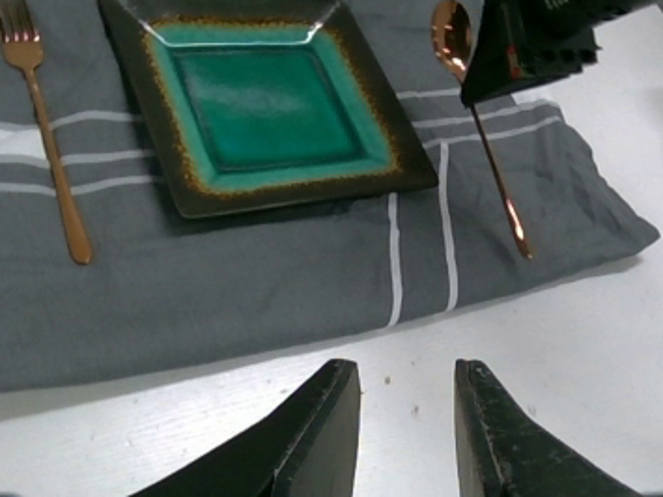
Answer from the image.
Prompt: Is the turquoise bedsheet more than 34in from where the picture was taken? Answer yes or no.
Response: I can't answer that: there isn't a turquoise bedsheet in the photo.

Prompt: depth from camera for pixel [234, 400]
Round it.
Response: 17in or so.

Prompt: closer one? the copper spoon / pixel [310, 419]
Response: Looks like pixel [310, 419].

